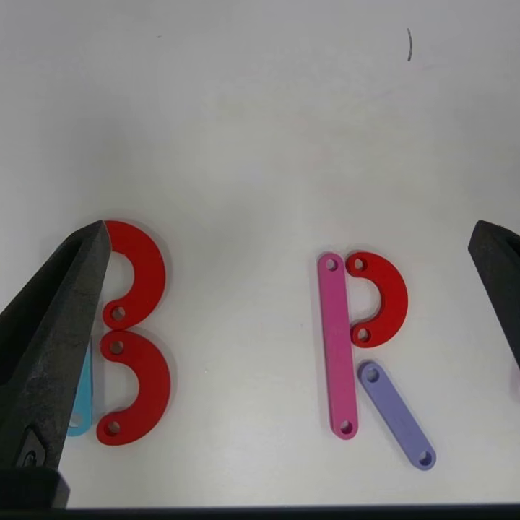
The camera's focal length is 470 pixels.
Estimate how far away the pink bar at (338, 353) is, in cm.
32.9
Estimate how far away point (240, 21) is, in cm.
35.3
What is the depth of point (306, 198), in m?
0.344
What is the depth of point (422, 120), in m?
0.369
